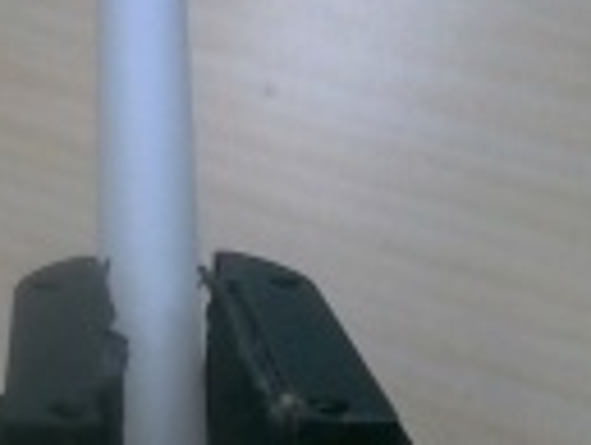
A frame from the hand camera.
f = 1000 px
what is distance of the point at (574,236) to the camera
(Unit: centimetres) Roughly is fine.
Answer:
26 cm, roughly.
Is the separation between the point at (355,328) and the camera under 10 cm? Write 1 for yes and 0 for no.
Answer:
0
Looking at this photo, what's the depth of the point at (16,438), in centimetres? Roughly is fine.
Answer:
That's 7 cm.
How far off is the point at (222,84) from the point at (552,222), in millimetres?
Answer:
Close to 89 mm.
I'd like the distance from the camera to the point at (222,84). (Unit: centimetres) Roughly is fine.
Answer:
Roughly 27 cm from the viewpoint.
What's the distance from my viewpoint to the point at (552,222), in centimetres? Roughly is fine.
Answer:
About 26 cm.
